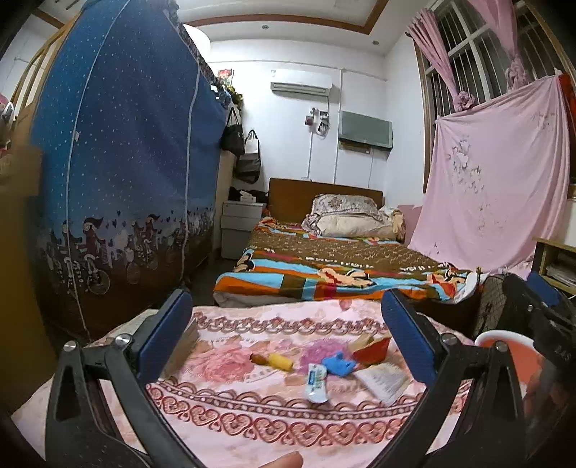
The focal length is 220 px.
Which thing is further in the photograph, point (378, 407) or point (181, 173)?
point (181, 173)

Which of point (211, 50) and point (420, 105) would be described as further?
point (211, 50)

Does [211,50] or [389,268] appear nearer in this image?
[389,268]

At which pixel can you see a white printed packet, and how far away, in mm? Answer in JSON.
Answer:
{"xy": [383, 382], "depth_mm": 185}

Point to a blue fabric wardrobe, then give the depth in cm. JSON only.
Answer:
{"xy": [126, 162], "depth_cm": 62.8}

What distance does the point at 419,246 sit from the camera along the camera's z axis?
1608mm

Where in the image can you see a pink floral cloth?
(251, 424)

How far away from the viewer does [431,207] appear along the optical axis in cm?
158.4

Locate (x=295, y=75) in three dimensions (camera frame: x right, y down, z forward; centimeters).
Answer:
(14.4, -193.5, 229.7)

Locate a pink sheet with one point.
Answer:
[496, 172]

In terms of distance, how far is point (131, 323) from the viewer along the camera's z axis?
9.18 inches

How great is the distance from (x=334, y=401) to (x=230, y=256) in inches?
85.15

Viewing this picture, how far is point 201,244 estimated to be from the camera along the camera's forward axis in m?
1.523

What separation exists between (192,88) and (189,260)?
1.071 meters

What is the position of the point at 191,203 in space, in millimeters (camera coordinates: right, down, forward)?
(-562, -161, 1271)

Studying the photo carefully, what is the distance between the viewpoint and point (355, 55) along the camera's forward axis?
2.369m

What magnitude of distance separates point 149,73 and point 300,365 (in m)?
1.051

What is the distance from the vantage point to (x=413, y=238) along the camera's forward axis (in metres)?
1.712

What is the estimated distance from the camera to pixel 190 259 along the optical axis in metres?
1.330

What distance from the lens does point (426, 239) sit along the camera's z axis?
5.129ft

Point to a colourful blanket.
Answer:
(324, 259)

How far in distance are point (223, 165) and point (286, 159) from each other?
86.5 cm
